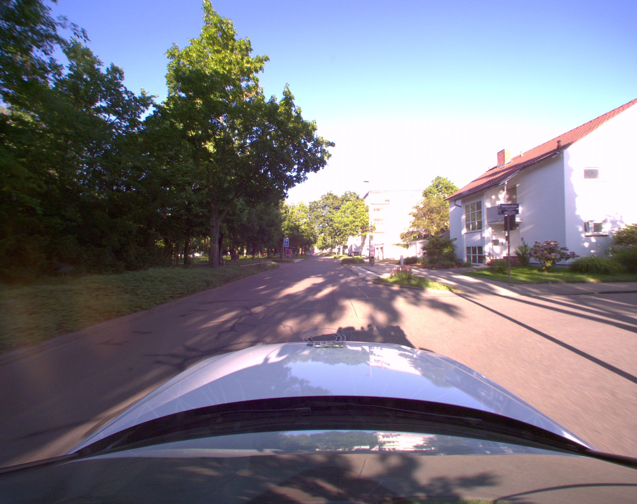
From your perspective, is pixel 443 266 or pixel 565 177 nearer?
pixel 565 177

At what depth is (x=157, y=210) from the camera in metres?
14.7

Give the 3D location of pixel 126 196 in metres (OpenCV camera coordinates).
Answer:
(-10.77, -2.94, 13.06)

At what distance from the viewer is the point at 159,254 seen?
1595cm

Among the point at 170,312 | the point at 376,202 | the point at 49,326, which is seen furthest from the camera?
the point at 376,202

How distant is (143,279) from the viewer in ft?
25.2

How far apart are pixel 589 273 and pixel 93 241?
82.0 ft

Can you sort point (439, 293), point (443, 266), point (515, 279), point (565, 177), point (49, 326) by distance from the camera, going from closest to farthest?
point (49, 326) → point (439, 293) → point (515, 279) → point (565, 177) → point (443, 266)

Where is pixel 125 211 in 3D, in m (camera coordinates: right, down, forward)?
(-11.24, -2.21, 13.56)

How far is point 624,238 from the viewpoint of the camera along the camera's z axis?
38.8ft

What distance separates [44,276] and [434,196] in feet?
153

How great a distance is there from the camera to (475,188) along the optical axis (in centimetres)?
1812

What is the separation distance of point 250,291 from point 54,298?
526 centimetres

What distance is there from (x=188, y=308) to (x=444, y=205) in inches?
1615

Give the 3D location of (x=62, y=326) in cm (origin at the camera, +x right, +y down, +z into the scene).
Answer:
(-516, 149, 473)

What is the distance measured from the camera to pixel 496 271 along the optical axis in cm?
1311

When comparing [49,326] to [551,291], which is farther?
[551,291]

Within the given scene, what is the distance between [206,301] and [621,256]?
58.1 feet

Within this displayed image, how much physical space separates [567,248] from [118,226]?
24.0m

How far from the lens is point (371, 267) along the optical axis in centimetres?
2020

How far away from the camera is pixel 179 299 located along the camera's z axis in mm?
8132

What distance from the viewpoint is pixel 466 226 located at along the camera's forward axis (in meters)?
19.2
